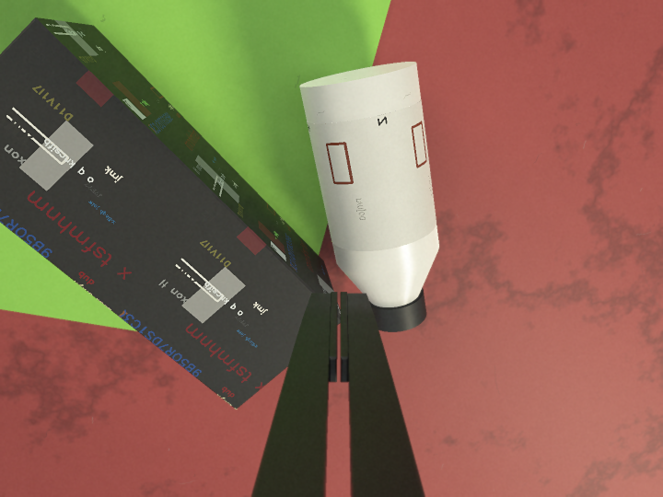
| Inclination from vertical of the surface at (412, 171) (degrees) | 59° |
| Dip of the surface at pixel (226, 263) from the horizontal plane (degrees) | 0° |
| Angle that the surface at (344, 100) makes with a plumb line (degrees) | 65° |
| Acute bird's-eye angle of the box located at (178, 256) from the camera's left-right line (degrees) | 49° |
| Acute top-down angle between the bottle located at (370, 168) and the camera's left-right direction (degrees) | 79° |
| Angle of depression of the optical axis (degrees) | 67° |
